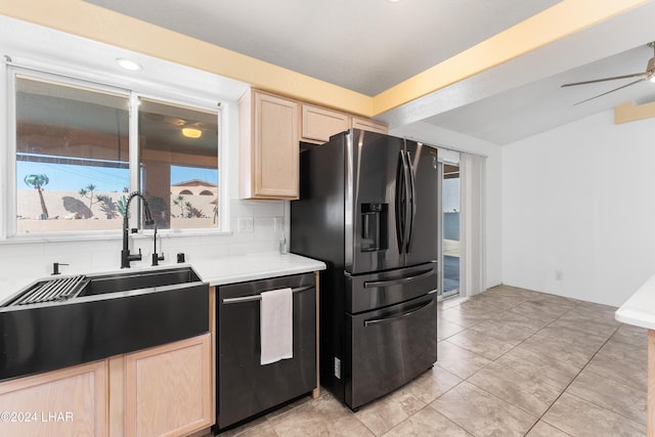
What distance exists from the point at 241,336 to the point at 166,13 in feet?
6.61

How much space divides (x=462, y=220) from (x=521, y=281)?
1893 millimetres

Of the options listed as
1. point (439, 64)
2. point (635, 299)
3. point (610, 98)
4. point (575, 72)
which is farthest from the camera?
point (610, 98)

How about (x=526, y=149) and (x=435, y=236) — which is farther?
(x=526, y=149)

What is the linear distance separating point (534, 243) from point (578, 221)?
685 millimetres

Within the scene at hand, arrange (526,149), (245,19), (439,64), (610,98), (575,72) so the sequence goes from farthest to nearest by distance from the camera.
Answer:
1. (526,149)
2. (610,98)
3. (575,72)
4. (439,64)
5. (245,19)

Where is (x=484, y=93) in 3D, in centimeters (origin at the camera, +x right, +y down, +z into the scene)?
(124, -99, 208)

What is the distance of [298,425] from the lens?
1659mm

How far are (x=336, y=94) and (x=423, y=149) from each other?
0.95 metres

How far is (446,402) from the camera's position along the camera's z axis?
188cm

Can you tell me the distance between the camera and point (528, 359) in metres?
2.45

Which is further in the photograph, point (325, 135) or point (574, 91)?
point (574, 91)

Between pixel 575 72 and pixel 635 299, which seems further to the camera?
pixel 575 72

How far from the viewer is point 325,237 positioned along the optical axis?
1.98m

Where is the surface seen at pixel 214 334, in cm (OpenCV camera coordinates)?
(-65, 66, 151)

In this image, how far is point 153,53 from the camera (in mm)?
1591

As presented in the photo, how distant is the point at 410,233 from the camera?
1.98m

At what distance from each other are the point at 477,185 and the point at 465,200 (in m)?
0.42

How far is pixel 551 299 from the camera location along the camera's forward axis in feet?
13.8

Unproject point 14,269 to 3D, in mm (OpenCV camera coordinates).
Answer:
(-1918, 314, 1613)

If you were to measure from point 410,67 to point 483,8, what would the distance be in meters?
0.66

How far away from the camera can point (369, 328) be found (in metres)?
1.79

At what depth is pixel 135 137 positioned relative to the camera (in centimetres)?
201
